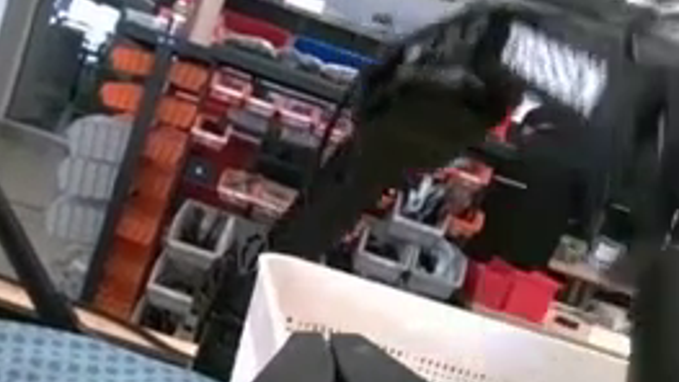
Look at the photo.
Query: Please tell me the depth of the surface at (174, 202) as seen from the camera. A rough figure will do.
Result: about 236 cm
Query: The surface at (287, 225) vs the surface at (437, 285): is the first one farther from the camera? (Y/N)
Result: N
Query: The surface at (264, 150) from the surface at (380, 161), distance? A rough figure will do.
Result: about 175 cm
Query: Can you measure the surface at (287, 225) to the surface at (432, 192)? A rough figure will do.
Result: about 157 cm
Query: The surface at (380, 161) is how far from the camera? A rough figure will do.
Result: about 57 cm
Query: Estimate the distance between the camera and the surface at (432, 192). A rough figure will do.
Result: about 222 cm
